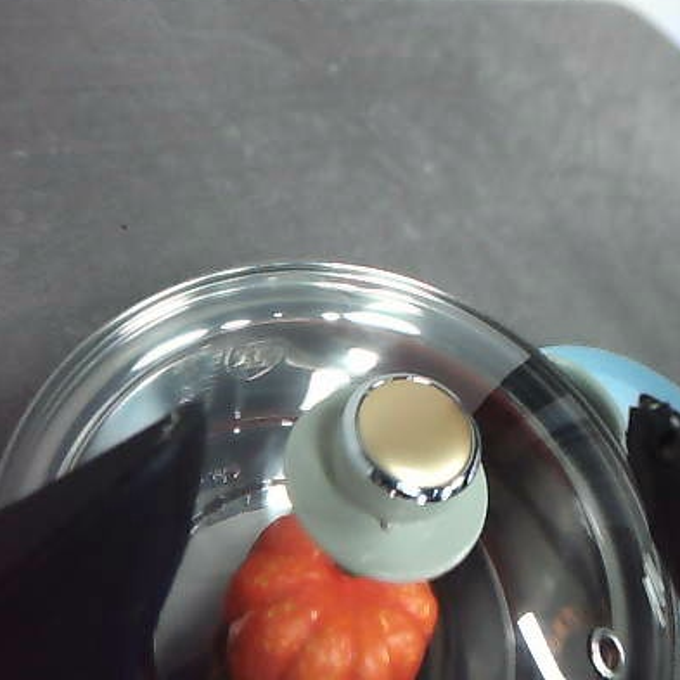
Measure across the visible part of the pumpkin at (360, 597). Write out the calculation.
True size ~ 7.9 cm
Edges: (225, 597), (433, 597)
Size in pixels = 433 - 225 = 208 px
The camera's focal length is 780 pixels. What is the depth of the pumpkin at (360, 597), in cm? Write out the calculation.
Distance = focal length * true size / size in pixels = 780 * 7.9 / 208 = 29.6 cm
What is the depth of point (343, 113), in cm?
68.7
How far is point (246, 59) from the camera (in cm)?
69.5
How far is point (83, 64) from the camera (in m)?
0.615
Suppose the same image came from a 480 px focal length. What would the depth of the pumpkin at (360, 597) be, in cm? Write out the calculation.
Distance = focal length * true size / size in pixels = 480 * 7.9 / 208 = 18.2 cm
